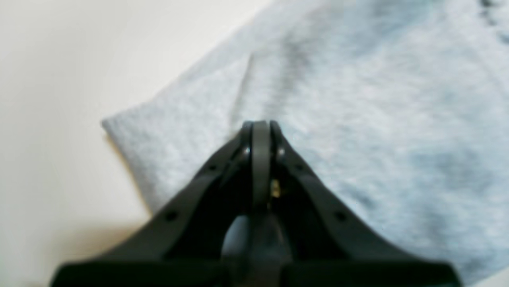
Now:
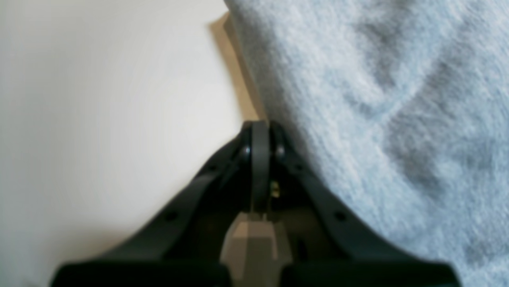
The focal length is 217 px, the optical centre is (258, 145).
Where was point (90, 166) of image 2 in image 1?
out of view
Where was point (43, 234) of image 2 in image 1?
out of view
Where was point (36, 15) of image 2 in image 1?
out of view
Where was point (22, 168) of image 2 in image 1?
out of view
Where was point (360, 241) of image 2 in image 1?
on the gripper
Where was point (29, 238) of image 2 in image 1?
out of view
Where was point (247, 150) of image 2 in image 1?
on the gripper
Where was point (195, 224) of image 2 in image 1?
on the gripper
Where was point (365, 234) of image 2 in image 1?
on the gripper
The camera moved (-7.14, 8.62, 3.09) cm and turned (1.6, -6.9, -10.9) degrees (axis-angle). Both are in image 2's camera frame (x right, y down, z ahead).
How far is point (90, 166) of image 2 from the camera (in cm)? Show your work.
In image 1: out of view, so can't triangulate
Estimated depth ≈ 14.0 cm
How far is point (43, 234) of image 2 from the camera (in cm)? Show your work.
In image 1: out of view, so can't triangulate
Estimated depth ≈ 14.0 cm
